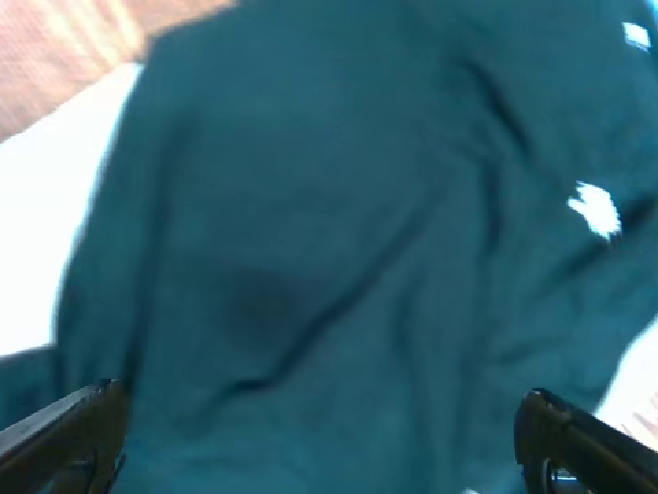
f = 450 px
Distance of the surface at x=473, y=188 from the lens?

24.0 centimeters

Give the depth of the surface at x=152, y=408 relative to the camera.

20.4 centimeters

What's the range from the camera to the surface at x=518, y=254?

24.0 centimeters

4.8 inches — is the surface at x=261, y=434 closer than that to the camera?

no

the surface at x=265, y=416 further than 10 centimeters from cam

yes

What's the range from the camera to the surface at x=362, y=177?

22.4 centimeters

